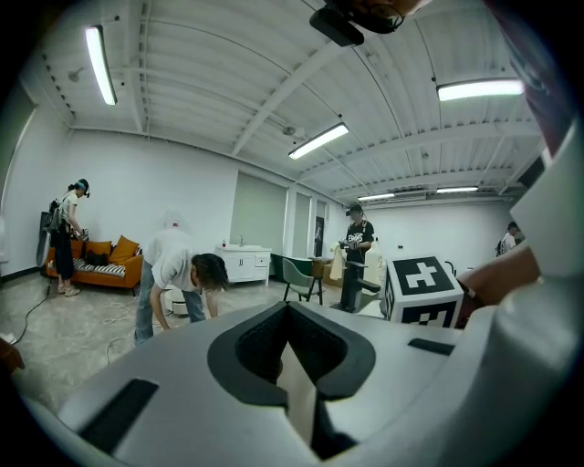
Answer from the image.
the spot at pixel x=316, y=240 depth (m) ... 4.5
the spot at pixel x=312, y=216 depth estimate (m) ... 4.3
the spot at pixel x=266, y=262 depth value (m) ... 2.7
the spot at pixel x=322, y=163 camera distance (m) ... 2.9
camera-to-spot at pixel x=304, y=190 distance (m) ... 4.0
depth reading for the spot at pixel x=276, y=262 (m) ... 3.1
range to the spot at pixel x=204, y=145 (m) ... 2.1
